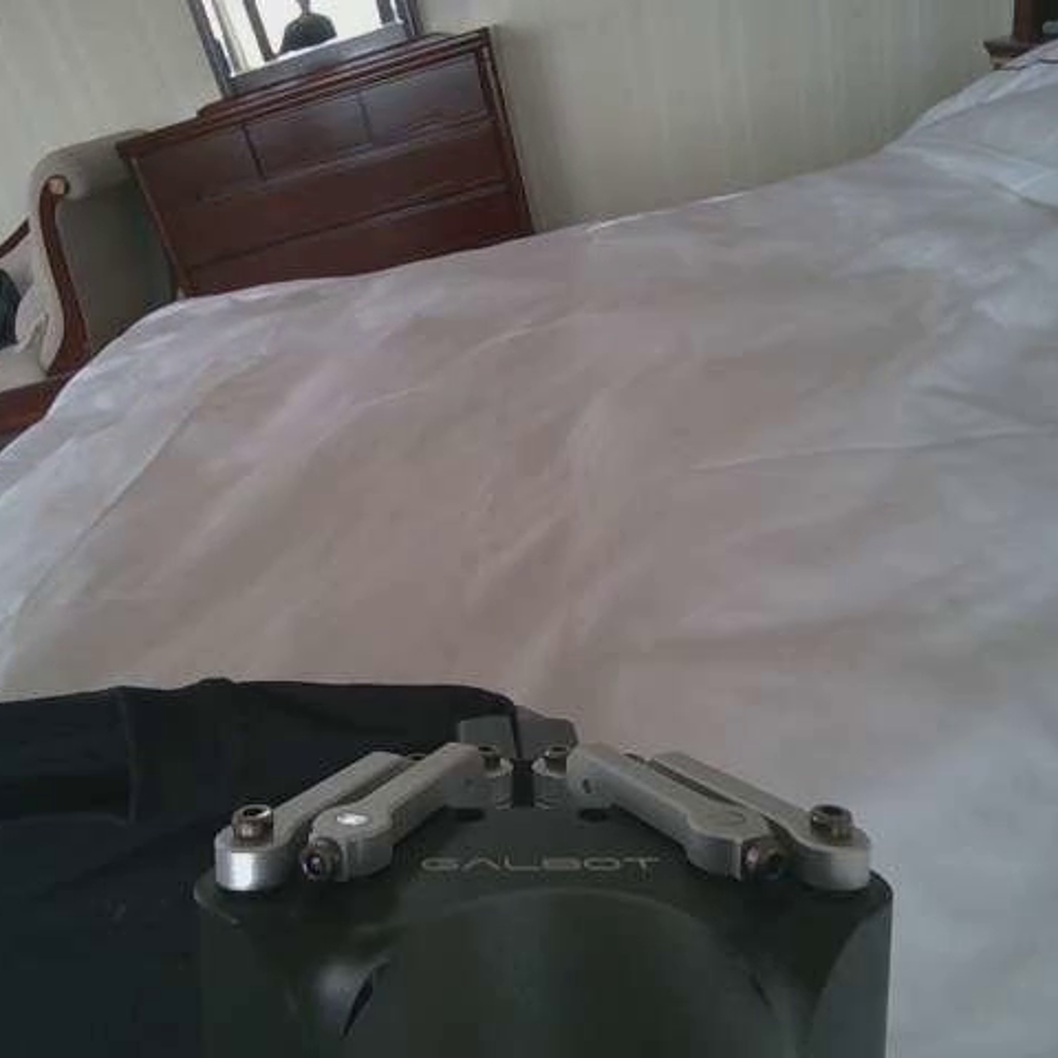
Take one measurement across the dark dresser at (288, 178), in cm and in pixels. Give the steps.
Physical size ≈ 113.1 cm
Opposite edges: (151, 210), (508, 129)
Size in the image = √((508 - 151)² + (210 - 129)²) = 366 px
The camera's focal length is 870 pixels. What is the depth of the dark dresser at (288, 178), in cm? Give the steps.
Distance = focal length · physical size / size in the image = 870 · 113.1 / 366 = 268.8 cm
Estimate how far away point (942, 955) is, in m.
0.261
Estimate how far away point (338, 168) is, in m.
2.584
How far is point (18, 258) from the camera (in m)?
2.970
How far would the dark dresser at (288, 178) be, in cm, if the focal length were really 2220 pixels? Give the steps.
Distance = focal length · physical size / size in the image = 2220 · 113.1 / 366 = 686.0 cm
